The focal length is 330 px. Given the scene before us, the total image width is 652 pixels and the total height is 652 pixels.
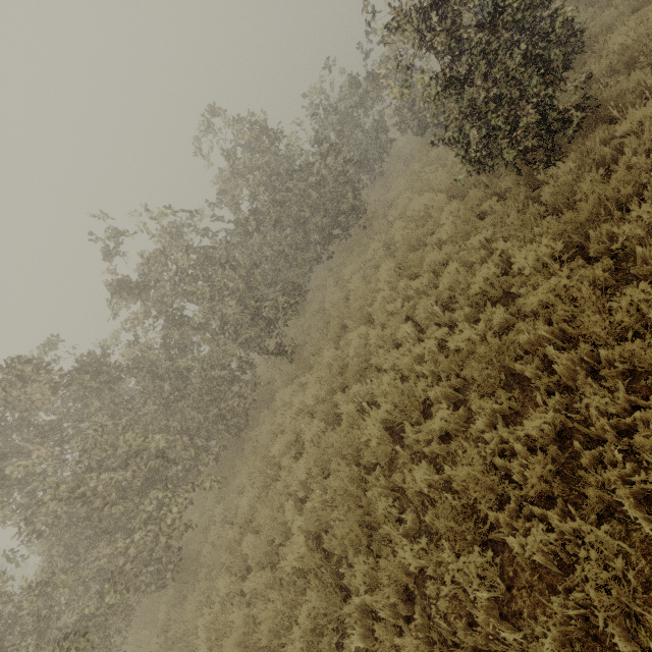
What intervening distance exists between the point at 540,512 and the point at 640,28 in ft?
30.0

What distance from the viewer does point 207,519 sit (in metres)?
9.32

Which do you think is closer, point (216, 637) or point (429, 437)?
point (429, 437)

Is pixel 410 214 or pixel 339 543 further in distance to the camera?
pixel 410 214

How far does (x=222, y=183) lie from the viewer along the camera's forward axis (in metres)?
12.8

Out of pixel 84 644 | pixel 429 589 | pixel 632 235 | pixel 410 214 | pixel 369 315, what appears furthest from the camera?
pixel 410 214

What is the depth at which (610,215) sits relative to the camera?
4.77m

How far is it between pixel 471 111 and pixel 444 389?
5.59m

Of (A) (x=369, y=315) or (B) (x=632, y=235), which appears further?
(A) (x=369, y=315)

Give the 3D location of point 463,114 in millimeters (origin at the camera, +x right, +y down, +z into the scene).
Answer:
(2716, -4190, 6461)

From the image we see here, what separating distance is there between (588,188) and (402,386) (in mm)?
4312

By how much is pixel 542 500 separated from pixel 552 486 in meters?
0.23

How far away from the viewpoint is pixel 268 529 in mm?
6590

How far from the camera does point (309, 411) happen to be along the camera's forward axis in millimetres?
8477

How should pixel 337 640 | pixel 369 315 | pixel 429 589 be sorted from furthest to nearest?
pixel 369 315, pixel 337 640, pixel 429 589

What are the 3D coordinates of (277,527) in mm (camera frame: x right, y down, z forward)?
(-985, 4094, 6633)

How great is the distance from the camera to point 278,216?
433 inches

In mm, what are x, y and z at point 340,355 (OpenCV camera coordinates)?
(401, 789, 8859)

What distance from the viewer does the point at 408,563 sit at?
406 cm

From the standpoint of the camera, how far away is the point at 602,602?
2.71 m

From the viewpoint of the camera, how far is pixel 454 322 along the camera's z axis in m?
6.48

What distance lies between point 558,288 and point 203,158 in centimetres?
1294

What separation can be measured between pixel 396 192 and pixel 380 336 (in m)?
7.85
